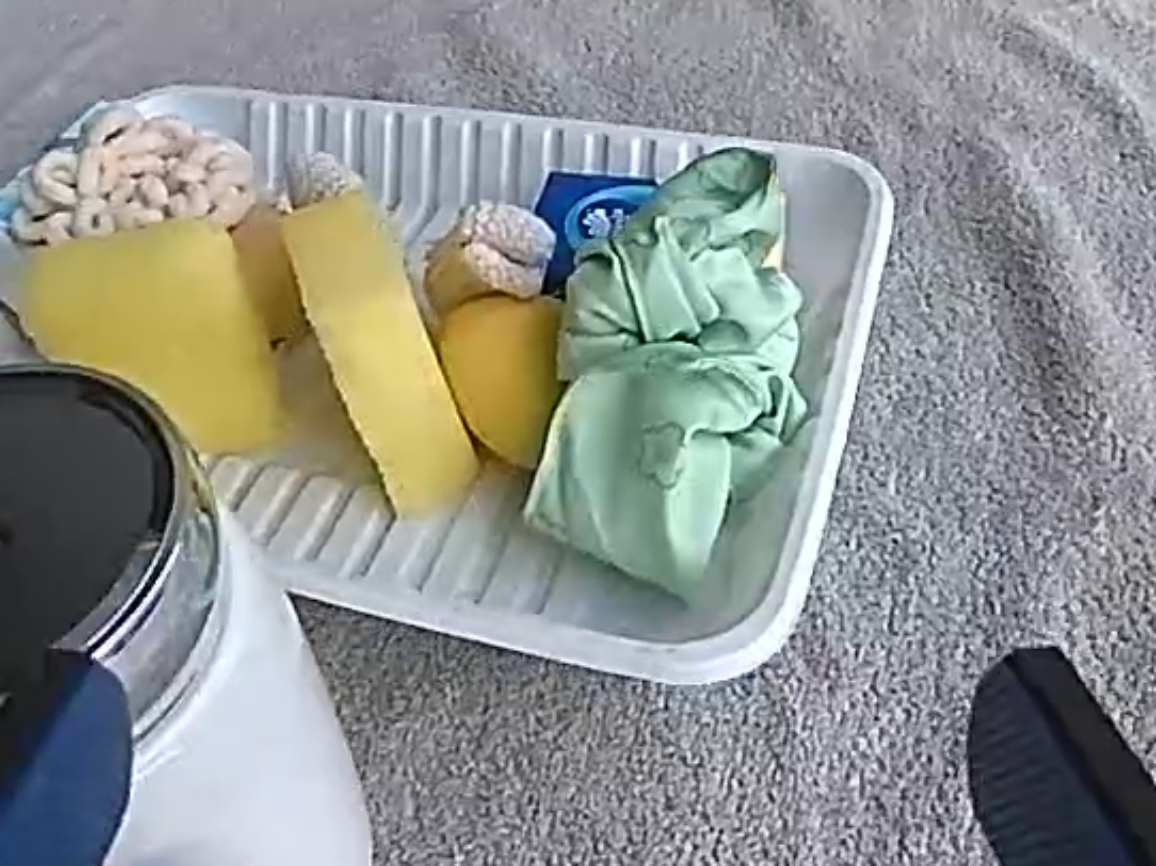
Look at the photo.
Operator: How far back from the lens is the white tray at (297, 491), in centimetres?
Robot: approx. 34.6 centimetres
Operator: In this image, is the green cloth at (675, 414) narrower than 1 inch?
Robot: no
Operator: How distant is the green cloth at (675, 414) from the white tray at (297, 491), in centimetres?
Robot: approx. 11.2 centimetres
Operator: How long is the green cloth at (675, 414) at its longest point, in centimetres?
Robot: approx. 10.9 centimetres
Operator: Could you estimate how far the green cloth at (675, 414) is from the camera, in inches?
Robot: approx. 11.6 inches
